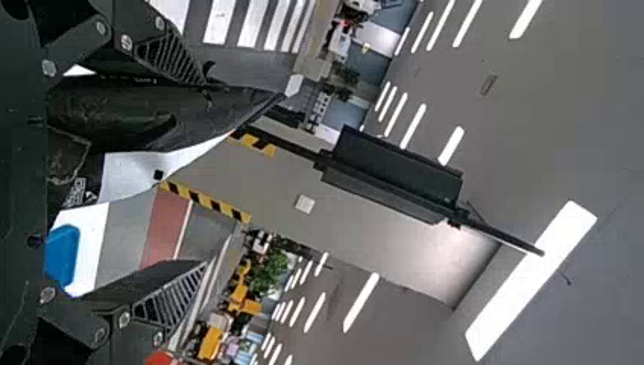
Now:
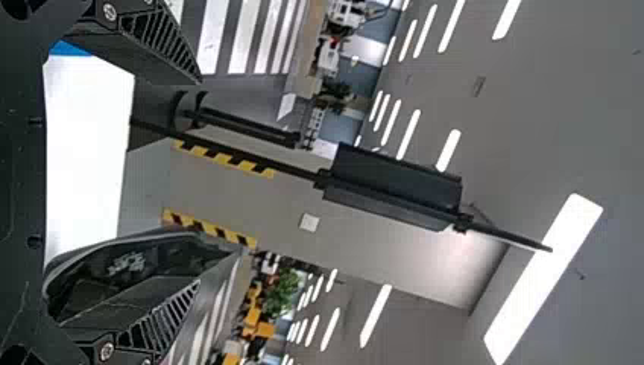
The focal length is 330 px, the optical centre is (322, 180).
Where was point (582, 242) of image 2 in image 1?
[573, 249]
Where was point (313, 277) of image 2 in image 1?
[303, 260]
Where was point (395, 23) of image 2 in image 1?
[411, 13]
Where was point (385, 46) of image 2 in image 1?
[398, 35]
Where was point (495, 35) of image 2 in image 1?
[512, 35]
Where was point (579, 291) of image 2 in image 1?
[564, 296]
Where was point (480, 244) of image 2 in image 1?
[473, 241]
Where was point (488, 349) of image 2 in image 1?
[468, 345]
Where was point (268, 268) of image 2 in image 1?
[259, 247]
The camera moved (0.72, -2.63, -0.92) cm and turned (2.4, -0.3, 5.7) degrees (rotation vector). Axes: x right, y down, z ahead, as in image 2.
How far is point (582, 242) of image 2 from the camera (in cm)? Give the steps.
Match in image 1: (573, 249)
Lens distortion: small
With the camera's turn undone = (573, 249) rotated by (-2.4, 0.3, -5.7) degrees = (584, 238)
Shift in y = 238 - 242 = -4 px, too small to triangulate
Depth by eye ≈ 181.0 cm
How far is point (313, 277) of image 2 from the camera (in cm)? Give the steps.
Match in image 1: (303, 260)
Lens distortion: small
With the camera's turn undone = (303, 260) rotated by (-2.4, 0.3, -5.7) degrees = (313, 276)
Shift in y = 276 - 277 = -1 px, too small to triangulate
Depth by eye ≈ 715.9 cm
